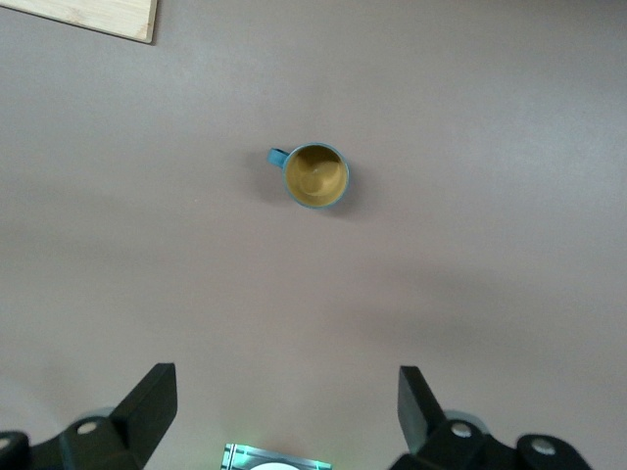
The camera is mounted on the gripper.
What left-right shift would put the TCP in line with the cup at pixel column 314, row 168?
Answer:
Right by 1.3 cm.
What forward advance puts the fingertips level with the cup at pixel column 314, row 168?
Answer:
41.0 cm.
